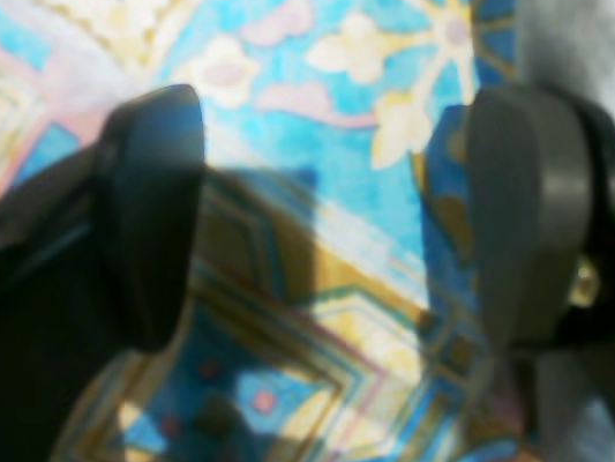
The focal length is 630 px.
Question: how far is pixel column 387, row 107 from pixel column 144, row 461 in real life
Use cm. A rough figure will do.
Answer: About 8 cm.

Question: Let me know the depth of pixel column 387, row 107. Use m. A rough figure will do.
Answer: About 0.12 m.

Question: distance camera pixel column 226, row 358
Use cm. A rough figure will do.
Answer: About 13 cm.

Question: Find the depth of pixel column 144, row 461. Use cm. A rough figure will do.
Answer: About 13 cm.

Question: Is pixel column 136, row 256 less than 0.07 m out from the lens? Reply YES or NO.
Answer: NO.

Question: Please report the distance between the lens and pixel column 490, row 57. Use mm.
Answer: About 122 mm.

